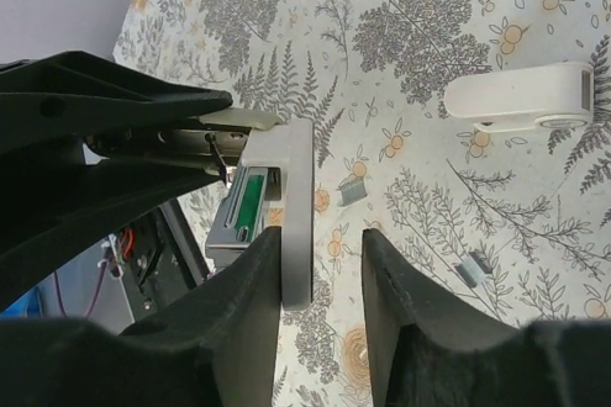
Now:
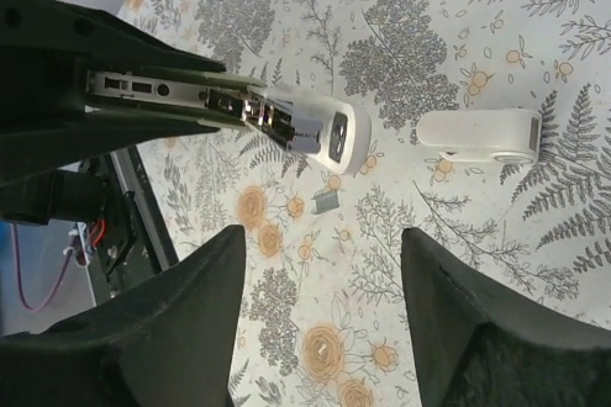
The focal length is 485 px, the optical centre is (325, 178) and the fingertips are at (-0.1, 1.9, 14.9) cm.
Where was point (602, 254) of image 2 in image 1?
out of view
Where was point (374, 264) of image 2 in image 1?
[411, 256]
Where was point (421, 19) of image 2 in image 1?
out of view
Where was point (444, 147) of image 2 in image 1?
[478, 118]
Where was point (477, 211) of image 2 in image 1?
[523, 187]
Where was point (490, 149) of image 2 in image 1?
[533, 114]
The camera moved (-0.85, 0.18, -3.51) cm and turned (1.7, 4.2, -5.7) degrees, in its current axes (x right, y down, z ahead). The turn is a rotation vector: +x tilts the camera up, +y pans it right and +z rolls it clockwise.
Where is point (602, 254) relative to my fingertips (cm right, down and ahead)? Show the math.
In image 1: out of view, so can't triangulate
Depth ≈ 24.8 cm
Right of the camera ≈ 14.4 cm
Down from the camera ≈ 4.0 cm
From the fingertips = (right, down, depth) − fingertips = (14.4, 4.0, 24.8) − (-0.1, 1.9, 14.9) = (14.5, 2.1, 9.9) cm
Between the fingers? no
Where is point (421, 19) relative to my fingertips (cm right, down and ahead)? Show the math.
In image 1: out of view, so can't triangulate
Depth ≈ 35.3 cm
Right of the camera = (x − centre x) × depth ÷ focal length = (421 − 325) × 35.3 ÷ 485 = 7.0 cm
Down from the camera = (y − centre y) × depth ÷ focal length = (19 − 178) × 35.3 ÷ 485 = -11.6 cm
From the fingertips = (right, down, depth) − fingertips = (7.0, -11.6, 35.3) − (-0.1, 1.9, 14.9) = (7.1, -13.5, 20.4) cm
Between the fingers? no
